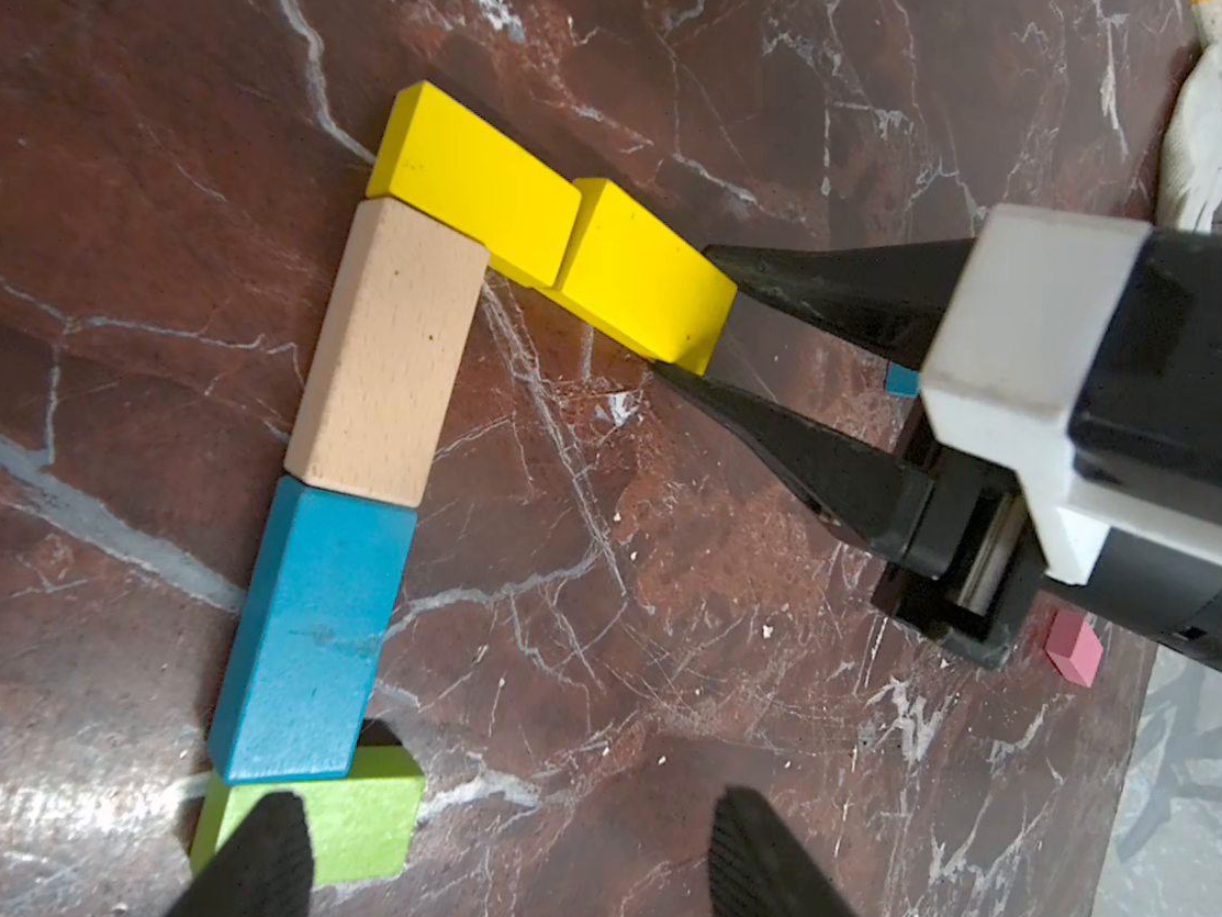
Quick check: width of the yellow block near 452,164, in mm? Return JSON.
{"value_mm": 24}
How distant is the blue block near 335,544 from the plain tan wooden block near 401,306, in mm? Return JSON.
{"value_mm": 50}
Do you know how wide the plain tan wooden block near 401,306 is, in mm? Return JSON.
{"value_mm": 31}
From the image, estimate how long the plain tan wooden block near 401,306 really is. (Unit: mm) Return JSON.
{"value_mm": 59}
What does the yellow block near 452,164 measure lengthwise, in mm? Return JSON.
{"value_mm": 52}
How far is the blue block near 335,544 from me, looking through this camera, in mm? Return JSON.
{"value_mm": 159}
